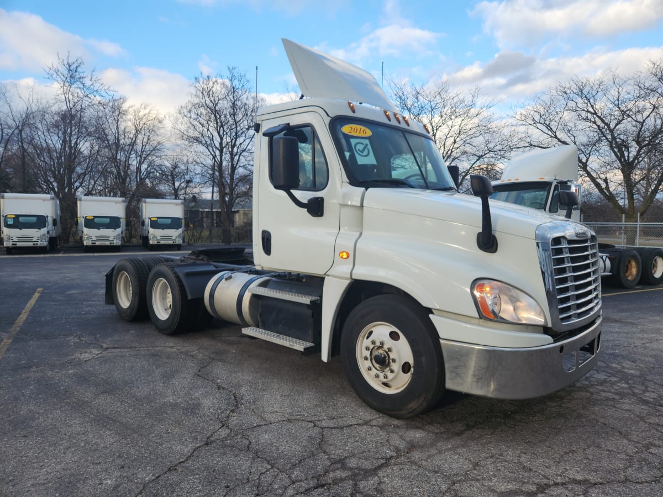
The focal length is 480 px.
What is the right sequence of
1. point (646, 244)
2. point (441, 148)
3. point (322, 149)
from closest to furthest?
point (322, 149) → point (646, 244) → point (441, 148)

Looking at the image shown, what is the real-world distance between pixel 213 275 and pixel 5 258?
65.5 feet

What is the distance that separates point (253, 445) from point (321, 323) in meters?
1.36

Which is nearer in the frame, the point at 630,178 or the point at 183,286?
the point at 183,286

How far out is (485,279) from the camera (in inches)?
131

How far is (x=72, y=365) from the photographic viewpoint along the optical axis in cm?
521

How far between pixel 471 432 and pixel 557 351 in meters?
0.89

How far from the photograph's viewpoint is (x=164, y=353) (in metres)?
5.75

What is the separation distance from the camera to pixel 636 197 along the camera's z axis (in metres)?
30.9

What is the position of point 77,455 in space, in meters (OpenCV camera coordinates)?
(-1.72, 1.40, 3.22)

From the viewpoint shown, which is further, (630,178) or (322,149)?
(630,178)

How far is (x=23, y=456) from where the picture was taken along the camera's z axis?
321 centimetres

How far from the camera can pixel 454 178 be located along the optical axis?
5762mm

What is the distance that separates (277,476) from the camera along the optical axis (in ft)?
9.76

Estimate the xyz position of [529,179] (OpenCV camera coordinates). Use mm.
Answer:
(4614, -1615, 11086)

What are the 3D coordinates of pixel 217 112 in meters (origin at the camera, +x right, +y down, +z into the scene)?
(-8.56, -10.22, 35.88)

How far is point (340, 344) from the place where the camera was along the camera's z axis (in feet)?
14.3

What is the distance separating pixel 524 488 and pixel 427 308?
52.3 inches

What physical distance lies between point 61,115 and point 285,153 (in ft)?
118

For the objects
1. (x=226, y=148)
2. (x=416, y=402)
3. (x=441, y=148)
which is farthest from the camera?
(x=226, y=148)

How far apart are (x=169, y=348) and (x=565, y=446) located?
453 cm

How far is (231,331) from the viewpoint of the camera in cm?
694

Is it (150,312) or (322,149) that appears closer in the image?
(322,149)
